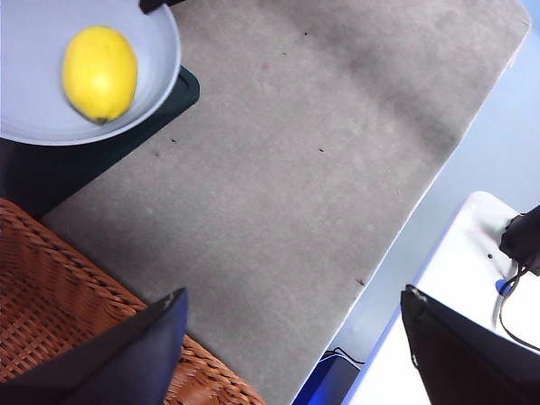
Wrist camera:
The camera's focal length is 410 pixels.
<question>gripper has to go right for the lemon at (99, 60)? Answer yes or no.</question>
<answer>no</answer>
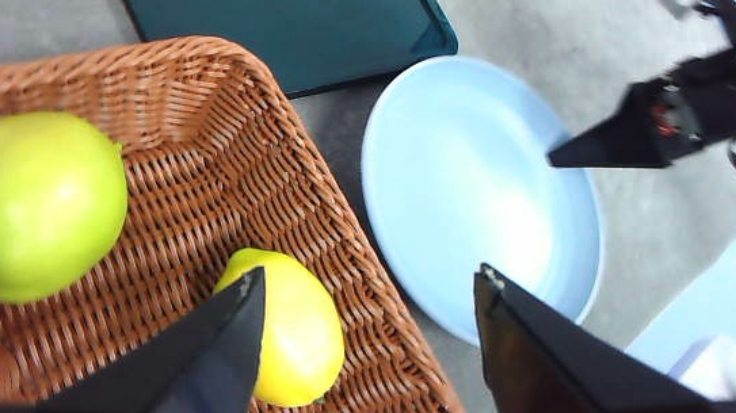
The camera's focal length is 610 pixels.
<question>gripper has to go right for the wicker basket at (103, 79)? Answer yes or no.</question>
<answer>no</answer>
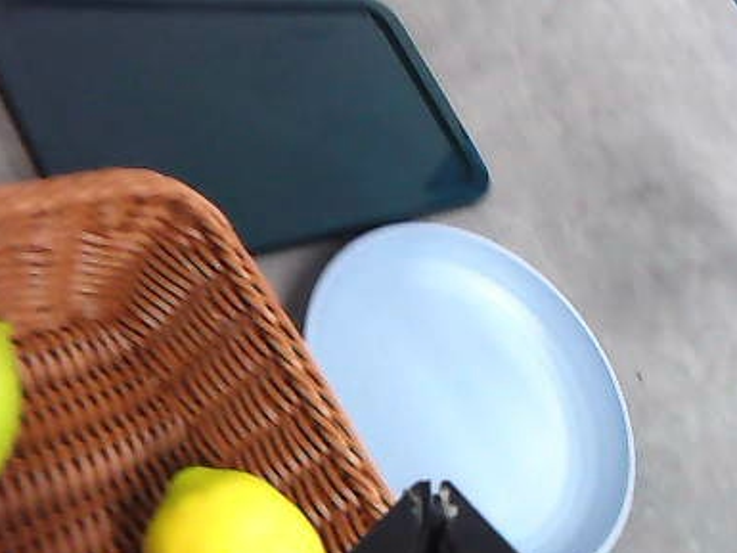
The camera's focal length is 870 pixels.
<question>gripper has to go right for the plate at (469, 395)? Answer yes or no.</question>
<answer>yes</answer>
